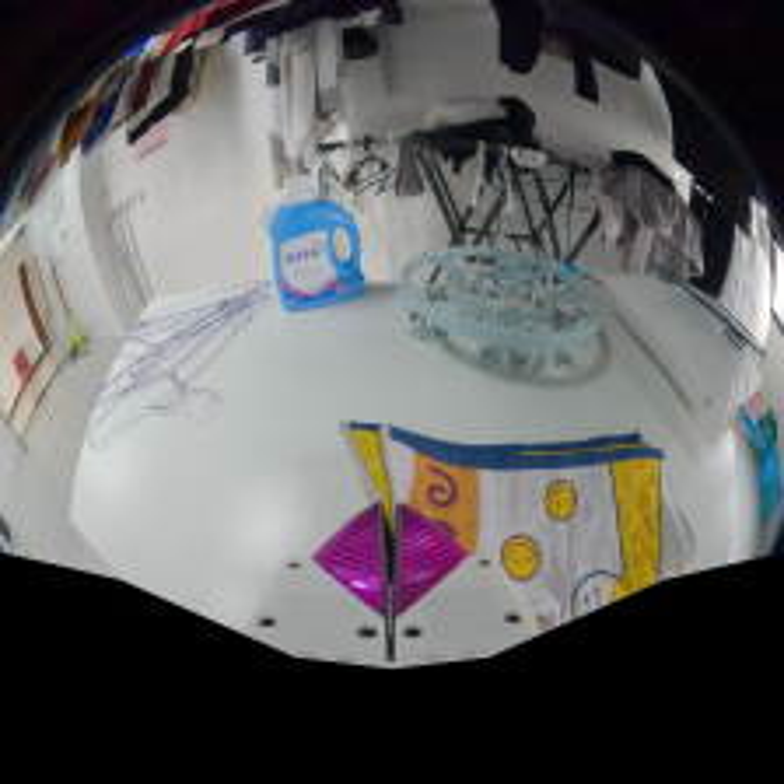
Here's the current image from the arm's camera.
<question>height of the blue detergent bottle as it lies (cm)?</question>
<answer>20.9 centimetres</answer>
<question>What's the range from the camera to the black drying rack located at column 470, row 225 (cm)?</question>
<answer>128.4 centimetres</answer>
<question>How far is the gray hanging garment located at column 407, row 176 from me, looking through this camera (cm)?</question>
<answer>101.7 centimetres</answer>
